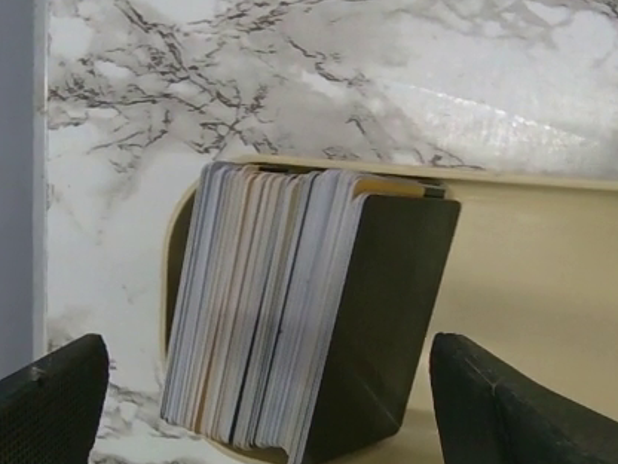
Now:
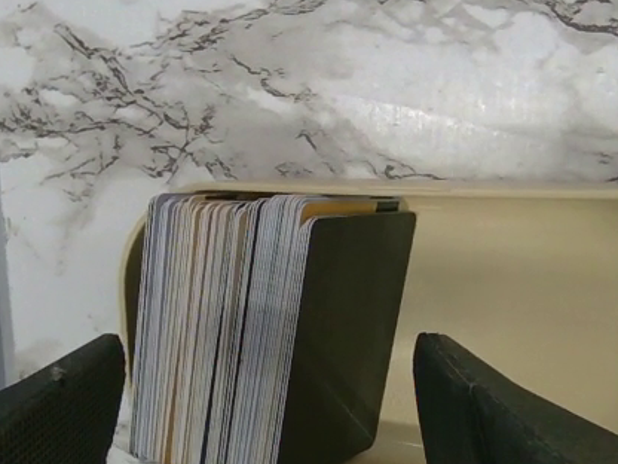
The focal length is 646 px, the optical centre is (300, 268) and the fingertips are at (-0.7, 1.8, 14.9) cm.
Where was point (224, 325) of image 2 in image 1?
[267, 293]
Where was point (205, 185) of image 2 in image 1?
[258, 157]
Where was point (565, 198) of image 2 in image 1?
[615, 191]
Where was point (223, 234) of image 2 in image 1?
[274, 203]
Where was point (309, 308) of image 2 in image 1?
[352, 284]
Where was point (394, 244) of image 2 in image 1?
[437, 231]
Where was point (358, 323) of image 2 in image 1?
[396, 306]
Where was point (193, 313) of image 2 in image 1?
[237, 279]
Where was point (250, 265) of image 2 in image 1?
[298, 235]
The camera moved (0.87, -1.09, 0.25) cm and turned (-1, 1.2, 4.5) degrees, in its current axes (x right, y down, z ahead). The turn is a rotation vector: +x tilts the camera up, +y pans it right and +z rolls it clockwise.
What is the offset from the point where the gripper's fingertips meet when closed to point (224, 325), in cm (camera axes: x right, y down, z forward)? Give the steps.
In image 1: (267, 293)
Lens distortion: small
With the camera's turn undone = (267, 293) rotated by (1, -1.2, -4.5) degrees = (255, 285)
Disparity in y = 285 - 325 = -40 px
Pixels from centre = 285 - 268 = 17 px
Depth = (focal length * move down - pixels from centre * move ahead) / disparity = (646 * (-1.09) - 17 * 0.25) / (-40) = (-704.14 - 4.25) / (-40) = -708.39 / (-40) = 17.7 cm
Right of the camera = (x - centre x) * depth / focal length = (224 - 300) * 17.7 / 646 = -2.1 cm
Down from the camera = (y - centre y) * depth / focal length = (325 - 268) * 17.7 / 646 = 1.6 cm
From the fingertips = (right, down, depth) - fingertips = (-2.1, 1.6, 17.7) - (-0.7, 1.8, 14.9) = (-1.4, -0.2, 2.8) cm
Between the fingers? no
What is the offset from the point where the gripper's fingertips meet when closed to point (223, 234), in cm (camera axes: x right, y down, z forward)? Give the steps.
In image 1: (274, 203)
Lens distortion: small
With the camera's turn undone = (274, 203) rotated by (1, -1.2, -4.5) degrees = (255, 194)
Disparity in y = 194 - 234 = -40 px
Pixels from centre = 194 - 268 = -74 px
Depth = (focal length * move down - pixels from centre * move ahead) / disparity = (646 * (-1.09) - (-74) * 0.25) / (-40) = (-704.14 - (-18.5)) / (-40) = -685.64 / (-40) = 17.1 cm
Right of the camera = (x - centre x) * depth / focal length = (223 - 300) * 17.1 / 646 = -2.0 cm
Down from the camera = (y - centre y) * depth / focal length = (234 - 268) * 17.1 / 646 = -0.9 cm
From the fingertips = (right, down, depth) - fingertips = (-2.0, -0.9, 17.1) - (-0.7, 1.8, 14.9) = (-1.3, -2.7, 2.2) cm
Between the fingers? no
